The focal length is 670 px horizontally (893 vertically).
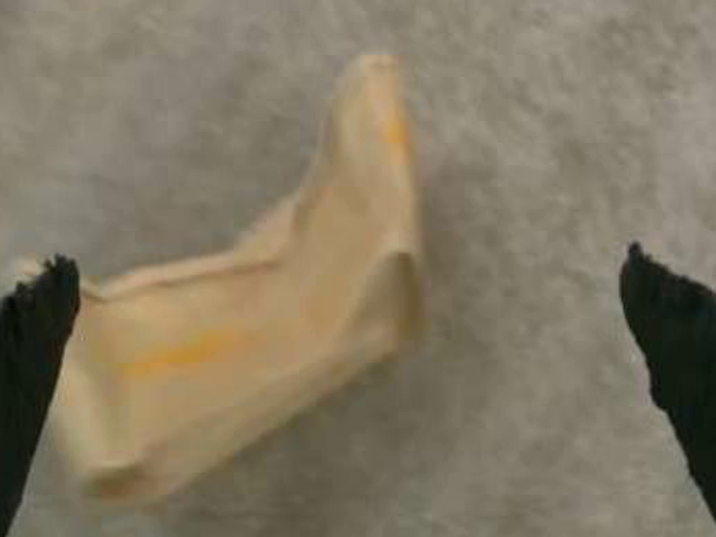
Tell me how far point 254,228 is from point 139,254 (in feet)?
0.198

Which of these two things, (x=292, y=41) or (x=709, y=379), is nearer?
(x=709, y=379)

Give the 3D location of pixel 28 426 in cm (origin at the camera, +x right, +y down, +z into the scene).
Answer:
(-5.2, 1.9, 10.1)

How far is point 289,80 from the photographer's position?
1.170ft

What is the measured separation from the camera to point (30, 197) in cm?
34.1

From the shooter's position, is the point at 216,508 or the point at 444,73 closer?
the point at 216,508

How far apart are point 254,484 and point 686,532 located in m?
0.173

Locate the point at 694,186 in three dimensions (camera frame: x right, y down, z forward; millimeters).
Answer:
(155, -29, 323)

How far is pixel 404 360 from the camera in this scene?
0.299m

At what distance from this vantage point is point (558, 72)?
34.9cm

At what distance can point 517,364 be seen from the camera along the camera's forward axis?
296 mm

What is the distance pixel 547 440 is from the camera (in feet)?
0.933

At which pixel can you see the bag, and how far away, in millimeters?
(257, 339), 257 millimeters

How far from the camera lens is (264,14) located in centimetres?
37.4

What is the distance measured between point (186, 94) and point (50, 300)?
261 millimetres

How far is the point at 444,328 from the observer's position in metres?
0.303

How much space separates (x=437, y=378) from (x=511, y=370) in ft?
0.105

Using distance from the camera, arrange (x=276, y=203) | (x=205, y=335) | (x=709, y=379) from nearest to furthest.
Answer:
1. (x=709, y=379)
2. (x=205, y=335)
3. (x=276, y=203)
